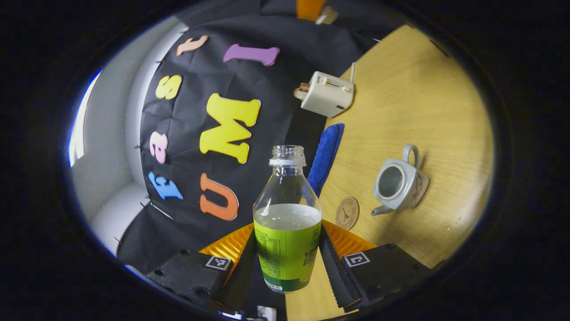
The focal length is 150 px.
Depth to the round coaster at pixel 347,213, please.
Approx. 25.4 cm
Distance from the spot at 389,126 to the round coaster at pixel 347,213?
Approx. 20.8 cm
Give me the range from the camera to the spot at 374,154.
Approx. 23.3 cm
In terms of distance from the camera, does the spot at 274,126 exceed the spot at 335,253? (Y/N)
Y
What's nearer the camera in this picture, the spot at 165,195 or the spot at 389,126?
The spot at 389,126
closest to cam between the spot at 187,107 and the spot at 272,181?
The spot at 272,181
How far is the spot at 165,195 away from the spot at 272,181?
Approx. 109.3 cm
